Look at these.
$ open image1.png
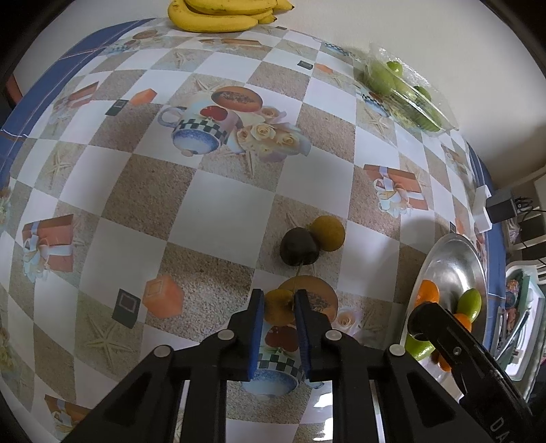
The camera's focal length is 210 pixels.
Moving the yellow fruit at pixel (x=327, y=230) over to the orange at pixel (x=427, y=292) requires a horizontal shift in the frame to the right.
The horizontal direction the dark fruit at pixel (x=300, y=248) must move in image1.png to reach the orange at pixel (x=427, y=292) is right.
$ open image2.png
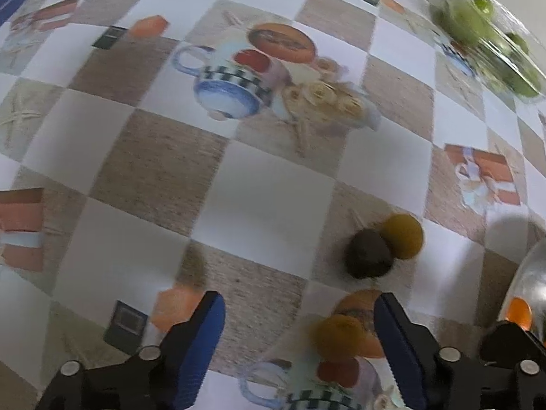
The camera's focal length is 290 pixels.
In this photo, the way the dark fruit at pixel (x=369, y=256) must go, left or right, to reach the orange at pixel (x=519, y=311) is right.
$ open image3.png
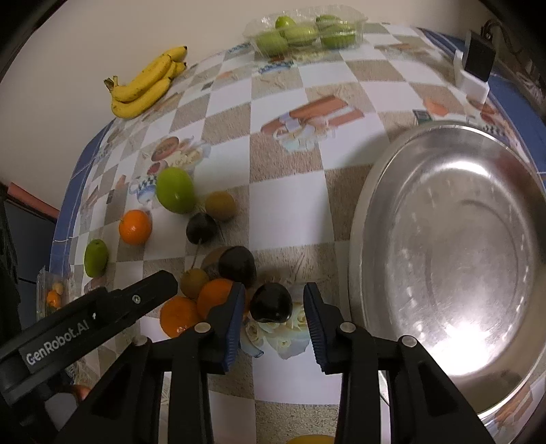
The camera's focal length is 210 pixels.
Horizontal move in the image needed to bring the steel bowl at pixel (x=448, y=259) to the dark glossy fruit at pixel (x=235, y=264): left.
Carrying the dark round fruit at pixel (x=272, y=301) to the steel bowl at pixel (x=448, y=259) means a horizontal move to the right in the frame.
